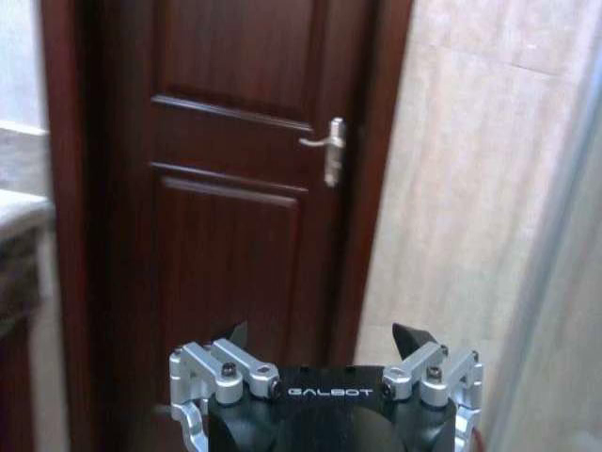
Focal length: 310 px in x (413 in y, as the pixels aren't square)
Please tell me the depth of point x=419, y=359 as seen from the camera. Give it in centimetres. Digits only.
14.7

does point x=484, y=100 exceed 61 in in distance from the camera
nope

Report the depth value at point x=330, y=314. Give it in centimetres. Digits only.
90.5

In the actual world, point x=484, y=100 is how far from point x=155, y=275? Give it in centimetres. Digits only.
99.7

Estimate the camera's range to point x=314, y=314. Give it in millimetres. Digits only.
940

